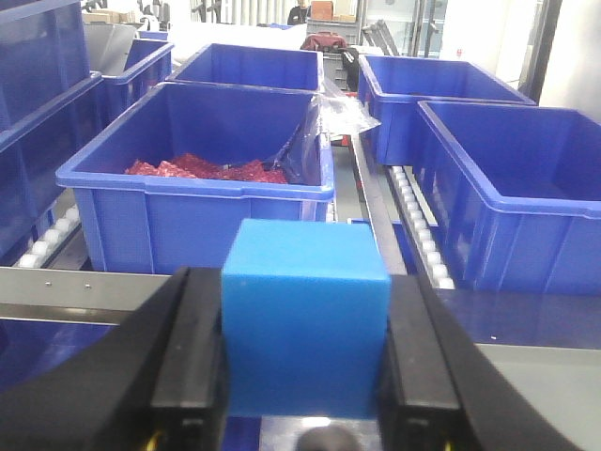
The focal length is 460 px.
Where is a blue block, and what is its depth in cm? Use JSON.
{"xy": [307, 284], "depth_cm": 8.8}
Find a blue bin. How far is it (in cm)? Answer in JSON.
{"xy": [392, 82], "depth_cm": 134.1}
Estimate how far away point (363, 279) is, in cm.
8.8
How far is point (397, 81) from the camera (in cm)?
134.0
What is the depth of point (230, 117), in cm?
99.2
